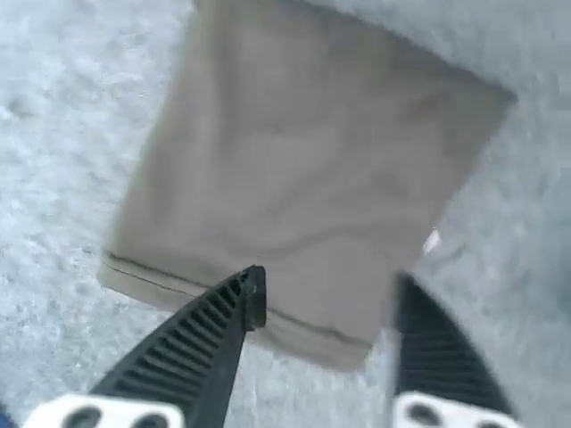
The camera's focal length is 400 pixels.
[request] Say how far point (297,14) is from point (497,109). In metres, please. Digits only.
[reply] 0.109
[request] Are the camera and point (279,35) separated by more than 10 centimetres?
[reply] Yes.
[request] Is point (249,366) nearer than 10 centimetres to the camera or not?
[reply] No.
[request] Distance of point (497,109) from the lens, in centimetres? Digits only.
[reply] 20.1
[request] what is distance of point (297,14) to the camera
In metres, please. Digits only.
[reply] 0.198
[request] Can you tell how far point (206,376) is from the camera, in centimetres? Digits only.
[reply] 8.7
